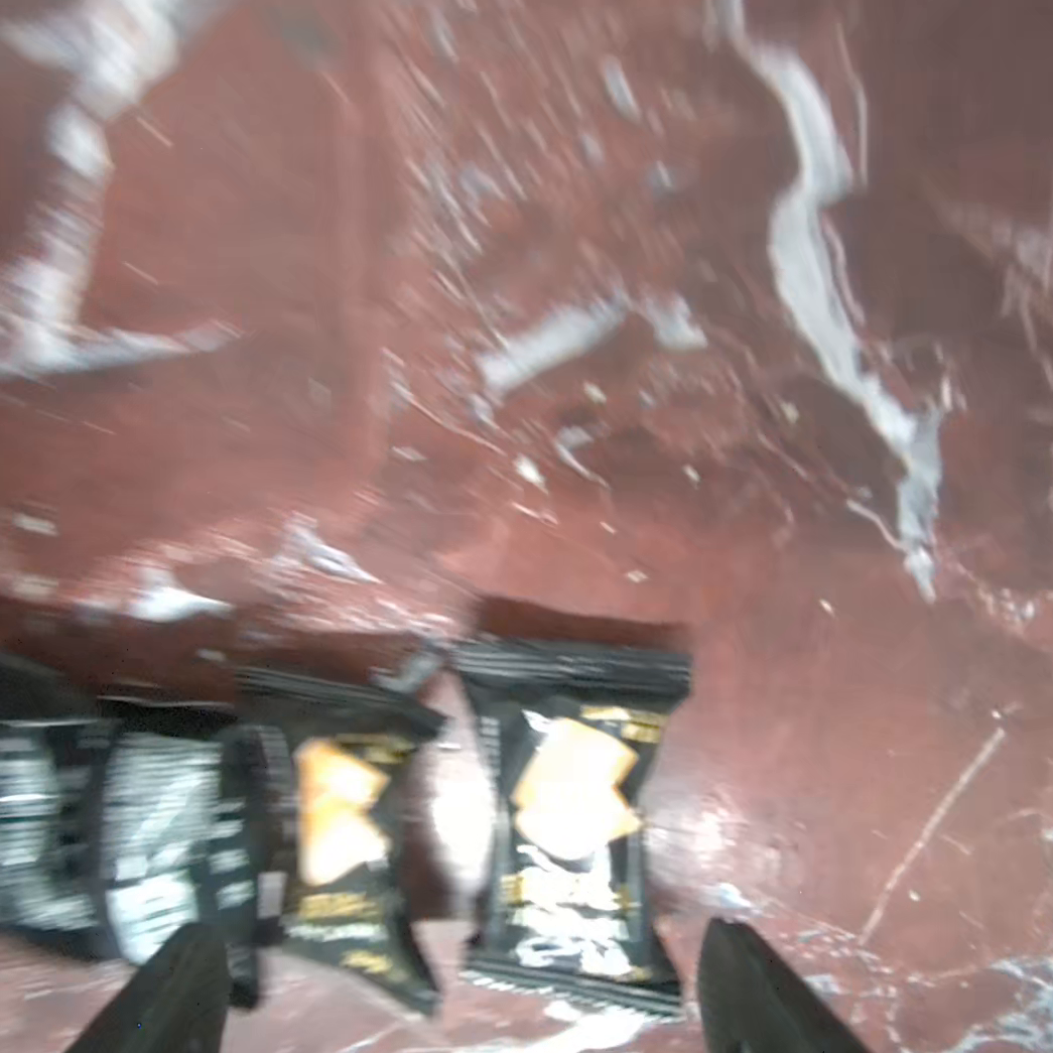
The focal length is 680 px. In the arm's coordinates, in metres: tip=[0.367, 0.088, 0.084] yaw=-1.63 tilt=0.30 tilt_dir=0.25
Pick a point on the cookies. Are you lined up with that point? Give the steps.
Cookies: at (573, 813)
Going straight down, the gripper lands at: (490, 751)
Offset right in the picture ≈ 0.020 m
Offset up in the picture ≈ -0.012 m
Picture right, in the arm's axes = (cos(yaw), sin(yaw)) = (cos(-1.63), sin(-1.63)) = (-0.059, -0.998)
Picture up, in the arm's axes = (-sin(yaw), cos(yaw)) = (0.998, -0.059)
Move = offset right × picture right + offset up × picture up = 0.020 × (-0.059, -0.998) + (-0.012) × (0.998, -0.059) = (-0.013, -0.019) m
Target = tip + move = (0.367, 0.088) + (-0.013, -0.019) = (0.354, 0.069) m
Distance to move = √((-0.013)² + (-0.019)²) = 0.023 m
Lined up (within 0.02 m)? 0.023 ≥ 0.02, so no
